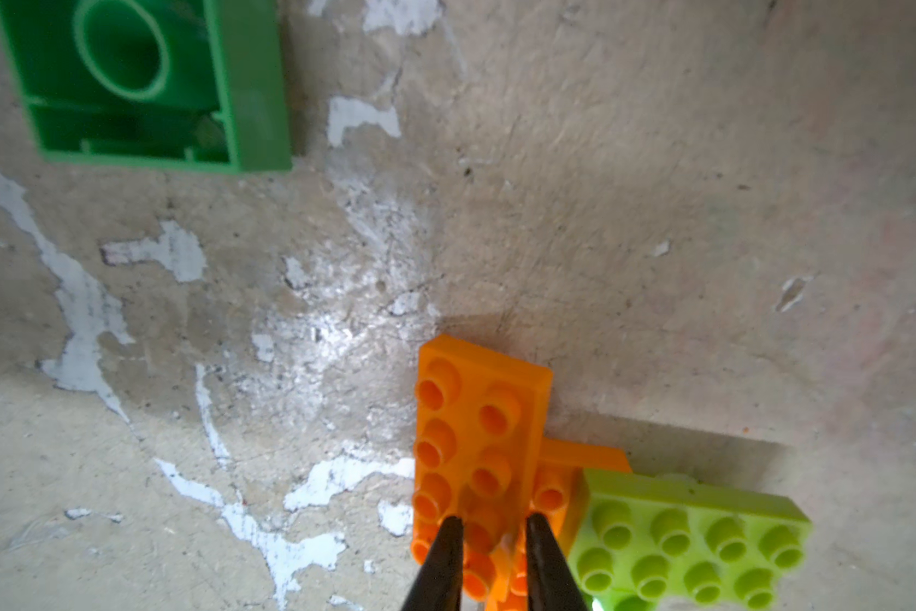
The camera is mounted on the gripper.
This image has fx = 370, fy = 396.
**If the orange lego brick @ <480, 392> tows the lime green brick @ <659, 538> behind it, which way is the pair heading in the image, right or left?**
Left.

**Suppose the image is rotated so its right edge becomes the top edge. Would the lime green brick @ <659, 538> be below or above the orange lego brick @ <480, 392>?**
Above.

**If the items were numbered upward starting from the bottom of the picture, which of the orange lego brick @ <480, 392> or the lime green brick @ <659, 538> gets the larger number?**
The orange lego brick.

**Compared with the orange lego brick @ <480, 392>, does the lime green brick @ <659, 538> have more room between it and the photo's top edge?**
Yes.

